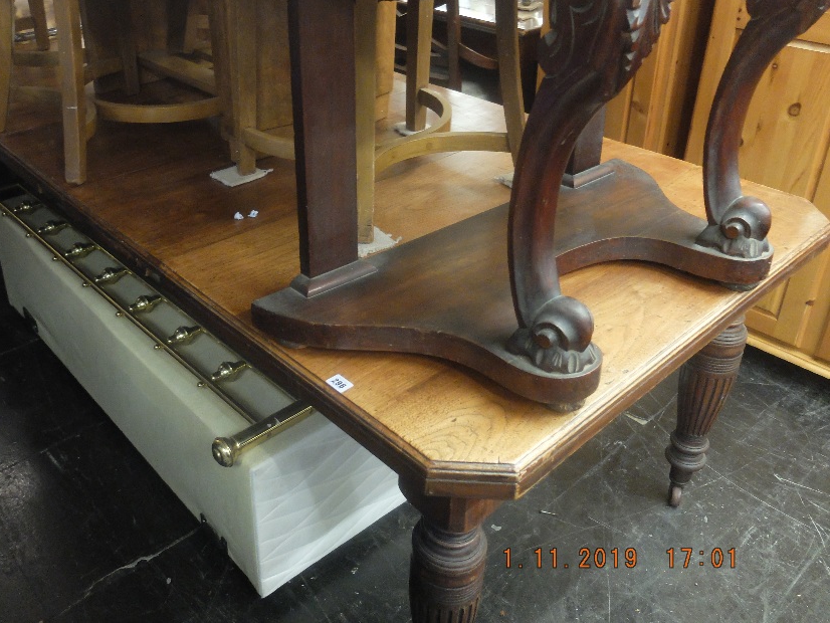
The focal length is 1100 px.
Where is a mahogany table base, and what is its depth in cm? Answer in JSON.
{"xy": [484, 292], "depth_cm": 174.5}
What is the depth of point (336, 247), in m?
1.798
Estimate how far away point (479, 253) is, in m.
1.884
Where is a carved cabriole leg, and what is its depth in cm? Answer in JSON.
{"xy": [573, 93], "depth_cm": 144.9}
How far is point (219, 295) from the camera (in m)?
1.922
